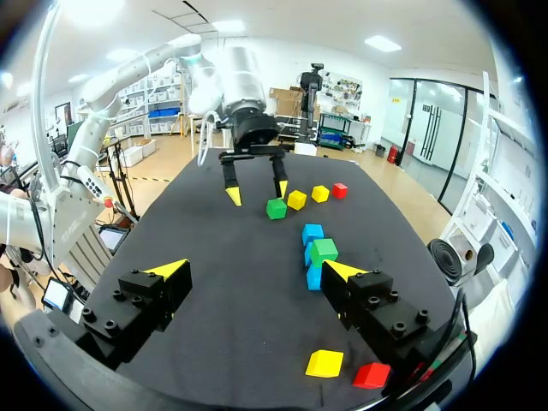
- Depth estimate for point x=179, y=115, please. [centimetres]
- Around 360 cm.
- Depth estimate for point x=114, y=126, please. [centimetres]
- Around 184 cm.
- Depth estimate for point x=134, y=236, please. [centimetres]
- Around 28 cm.
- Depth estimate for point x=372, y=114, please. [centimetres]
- Around 386 cm.
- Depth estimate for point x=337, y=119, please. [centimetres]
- Around 379 cm.
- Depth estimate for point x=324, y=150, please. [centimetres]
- Around 360 cm.
